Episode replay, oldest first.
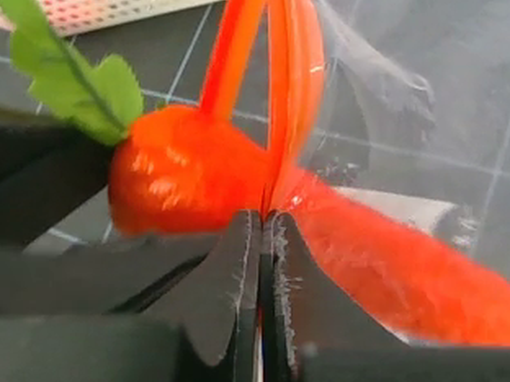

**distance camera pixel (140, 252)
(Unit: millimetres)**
125 mm.

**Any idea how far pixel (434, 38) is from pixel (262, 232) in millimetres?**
267 mm.

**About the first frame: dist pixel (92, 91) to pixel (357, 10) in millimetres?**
261 mm.

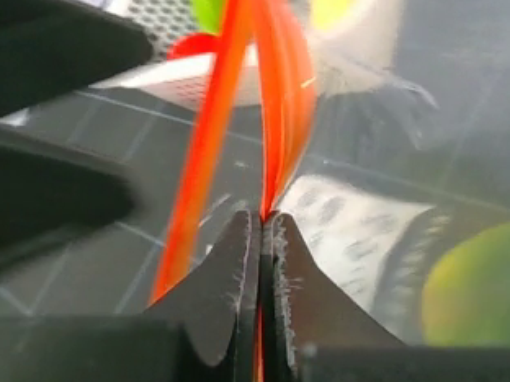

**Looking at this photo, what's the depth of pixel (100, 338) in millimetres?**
35 mm.

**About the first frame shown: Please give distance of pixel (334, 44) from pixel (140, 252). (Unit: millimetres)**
289 mm.

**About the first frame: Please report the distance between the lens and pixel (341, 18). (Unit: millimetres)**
390 mm.

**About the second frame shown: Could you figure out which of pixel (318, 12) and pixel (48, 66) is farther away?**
Pixel (318, 12).

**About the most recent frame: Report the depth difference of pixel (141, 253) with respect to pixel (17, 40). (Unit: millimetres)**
324 mm.

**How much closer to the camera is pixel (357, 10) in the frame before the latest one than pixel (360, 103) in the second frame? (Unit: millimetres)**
89 mm.

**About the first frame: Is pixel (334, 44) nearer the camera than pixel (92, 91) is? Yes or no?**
No.

